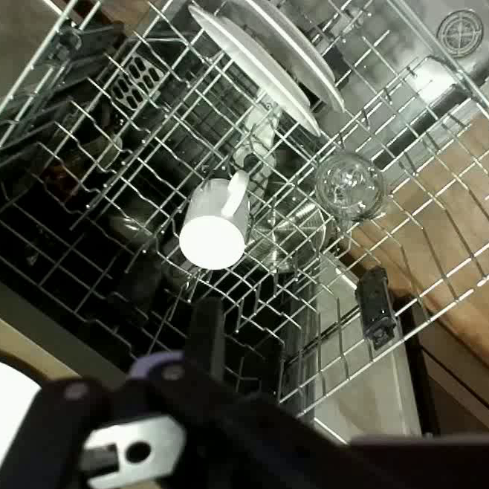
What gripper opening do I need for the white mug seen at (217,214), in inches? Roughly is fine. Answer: I'd estimate 3 in.
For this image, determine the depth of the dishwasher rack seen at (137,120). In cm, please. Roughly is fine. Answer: 77 cm, roughly.
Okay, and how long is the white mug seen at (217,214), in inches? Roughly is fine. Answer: Around 5 in long.
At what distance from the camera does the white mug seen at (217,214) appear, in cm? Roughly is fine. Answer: Close to 66 cm.
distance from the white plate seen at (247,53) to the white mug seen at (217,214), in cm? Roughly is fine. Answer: ~21 cm
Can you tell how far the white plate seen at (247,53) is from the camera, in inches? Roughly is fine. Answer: It's about 20 in away.
